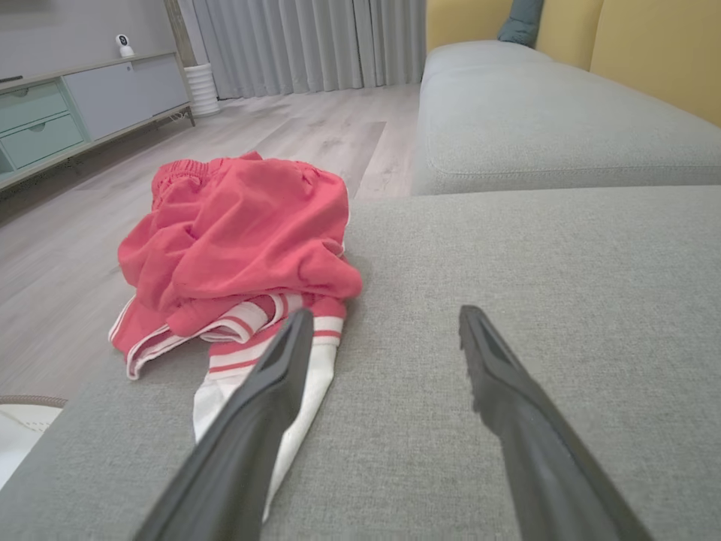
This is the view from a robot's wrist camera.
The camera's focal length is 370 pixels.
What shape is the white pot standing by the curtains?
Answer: It is round, roughly like a cylinder.
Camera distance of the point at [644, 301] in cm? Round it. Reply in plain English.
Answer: Looks like 22 centimeters.
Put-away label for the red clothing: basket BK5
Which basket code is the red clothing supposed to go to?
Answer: Basket BK5
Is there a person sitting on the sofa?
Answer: No, nobody is sitting on the sofa.
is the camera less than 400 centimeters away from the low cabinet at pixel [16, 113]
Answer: yes
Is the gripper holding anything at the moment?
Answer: No, its jaws are open with nothing between them.
